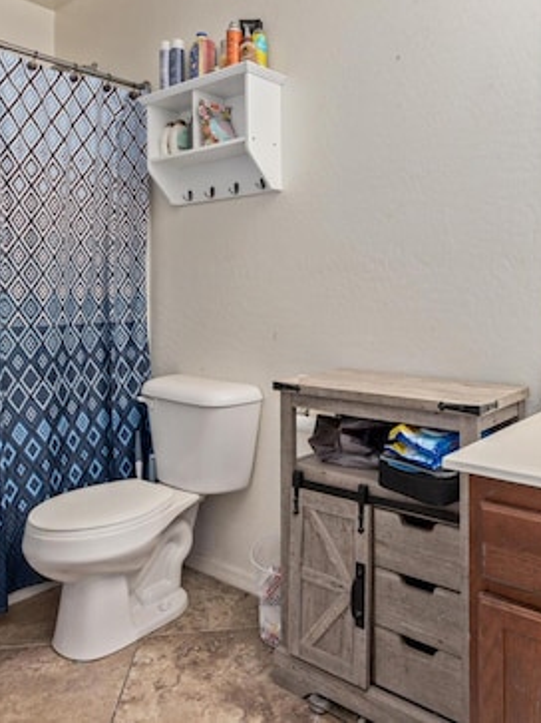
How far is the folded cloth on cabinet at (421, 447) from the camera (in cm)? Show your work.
Edge pixels: (386, 437), (458, 449)
Actual size ≈ 17.0 cm
Size in the image = sqrt((458 - 386)^2 + (449 - 437)^2) = 73 px
Focal length ≈ 600 px
Depth = focal length * actual size / size in the image = 600 * 17.0 / 73 = 139.7 cm
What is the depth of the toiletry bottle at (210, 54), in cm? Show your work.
Edge pixels: (208, 35), (208, 73)
Actual size ≈ 13.9 cm
Size in the image = 73 - 35 = 38 px
Depth = focal length * actual size / size in the image = 600 * 13.9 / 38 = 219.5 cm
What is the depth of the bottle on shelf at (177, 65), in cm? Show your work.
Edge pixels: (178, 39), (178, 83)
Actual size ≈ 16.5 cm
Size in the image = 83 - 39 = 44 px
Depth = focal length * actual size / size in the image = 600 * 16.5 / 44 = 225.0 cm
